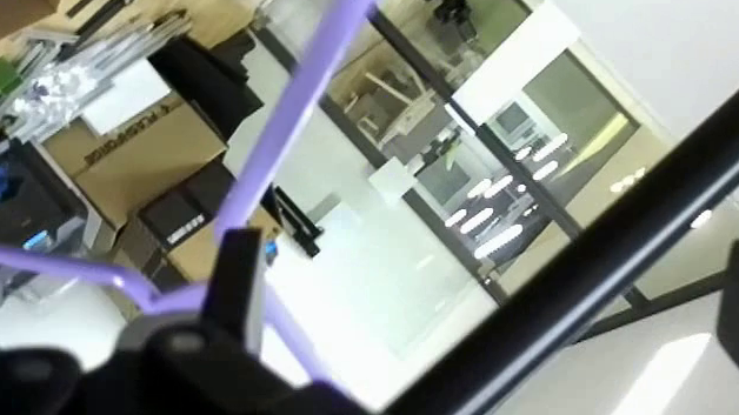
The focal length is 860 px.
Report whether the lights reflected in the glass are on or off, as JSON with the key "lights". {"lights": "on"}
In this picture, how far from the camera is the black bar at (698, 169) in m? 0.27 m
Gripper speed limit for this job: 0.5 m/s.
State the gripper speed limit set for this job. 0.5 m/s
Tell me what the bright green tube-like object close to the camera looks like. The tube-like object close to the camera is purple, not bright green, and it is thin and branching.
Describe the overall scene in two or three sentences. The view is tilted and shows a bright indoor space with dark-framed glass panels, through which another room with equipment can be seen. Cardboard boxes and assorted clutter are piled at the left. A purple, tube-like object and a black bar cross the view close to the camera.
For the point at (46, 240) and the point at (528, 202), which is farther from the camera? The point at (528, 202)
